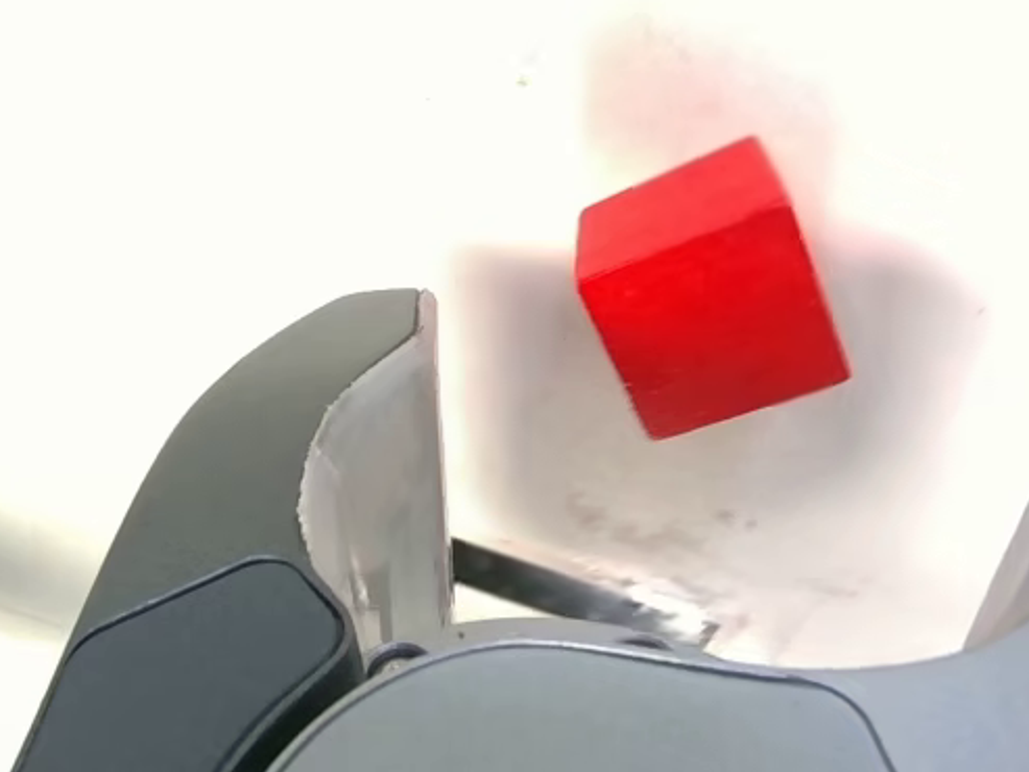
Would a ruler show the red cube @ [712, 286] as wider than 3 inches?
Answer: no
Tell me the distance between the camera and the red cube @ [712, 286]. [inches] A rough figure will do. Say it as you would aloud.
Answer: six inches
